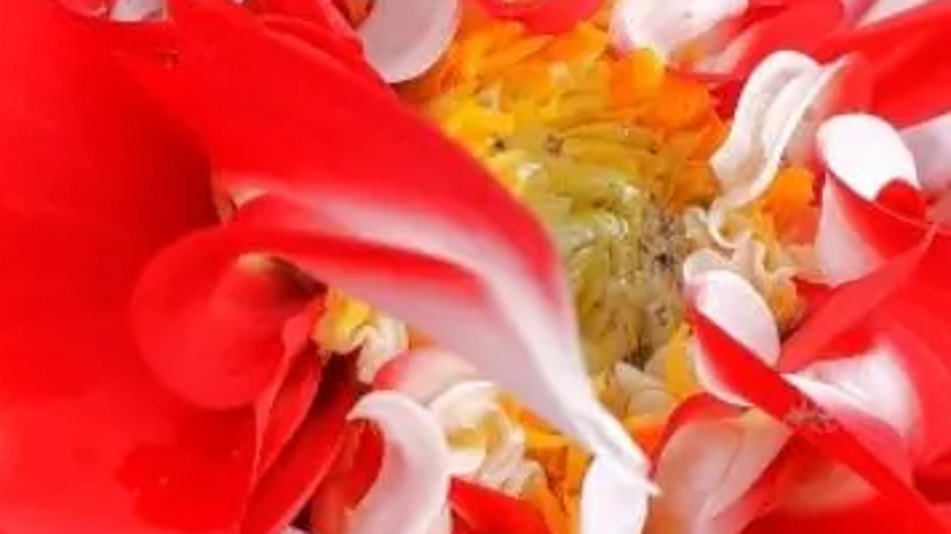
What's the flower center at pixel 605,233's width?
Looks like 26 mm.
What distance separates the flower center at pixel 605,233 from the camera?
Around 253 mm.
